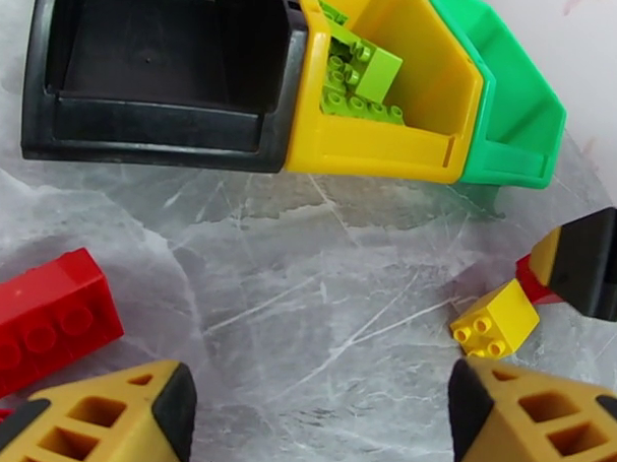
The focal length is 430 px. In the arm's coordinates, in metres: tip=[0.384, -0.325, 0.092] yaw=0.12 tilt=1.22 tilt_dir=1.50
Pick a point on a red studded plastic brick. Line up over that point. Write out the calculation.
Red studded plastic brick: at (33, 324)
Going straight down, the gripper lands at: (232, 411)
Offset right in the image ≈ -0.080 m
Offset up in the image ≈ 0.009 m
Image right, in the arm's axes = (cos(yaw), sin(yaw)) = (cos(0.12), sin(0.12)) = (0.993, 0.120)
Image up, in the arm's axes = (-sin(yaw), cos(yaw)) = (-0.120, 0.993)
Move = offset right × image right + offset up × image up = -0.080 × (0.993, 0.120) + 0.009 × (-0.120, 0.993) = (-0.081, -0.001) m
Target = tip + move = (0.384, -0.325) + (-0.081, -0.001) = (0.303, -0.326) m
Distance to move = √((-0.081)² + (-0.001)²) = 0.081 m
Already lined up (within 0.02 m)? 0.081 ≥ 0.02, so no
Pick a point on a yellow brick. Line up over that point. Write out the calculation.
Yellow brick: at (493, 328)
Going straight down, the gripper lands at: (232, 411)
Offset right in the image ≈ 0.128 m
Offset up in the image ≈ 0.044 m
Image right, in the arm's axes = (cos(yaw), sin(yaw)) = (cos(0.12), sin(0.12)) = (0.993, 0.120)
Image up, in the arm's axes = (-sin(yaw), cos(yaw)) = (-0.120, 0.993)
Move = offset right × image right + offset up × image up = 0.128 × (0.993, 0.120) + 0.044 × (-0.120, 0.993) = (0.122, 0.059) m
Target = tip + move = (0.384, -0.325) + (0.122, 0.059) = (0.506, -0.266) m
Distance to move = √(0.122² + 0.059²) = 0.136 m
Already lined up (within 0.02 m)? 0.136 ≥ 0.02, so no
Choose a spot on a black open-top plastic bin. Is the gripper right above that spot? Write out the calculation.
Black open-top plastic bin: at (168, 39)
Going straight down, the gripper lands at: (232, 411)
Offset right in the image ≈ -0.071 m
Offset up in the image ≈ 0.202 m
Image right, in the arm's axes = (cos(yaw), sin(yaw)) = (cos(0.12), sin(0.12)) = (0.993, 0.120)
Image up, in the arm's axes = (-sin(yaw), cos(yaw)) = (-0.120, 0.993)
Move = offset right × image right + offset up × image up = -0.071 × (0.993, 0.120) + 0.202 × (-0.120, 0.993) = (-0.095, 0.192) m
Target = tip + move = (0.384, -0.325) + (-0.095, 0.192) = (0.289, -0.133) m
Distance to move = √((-0.095)² + 0.192²) = 0.214 m
Lined up (within 0.02 m)? 0.214 ≥ 0.02, so no
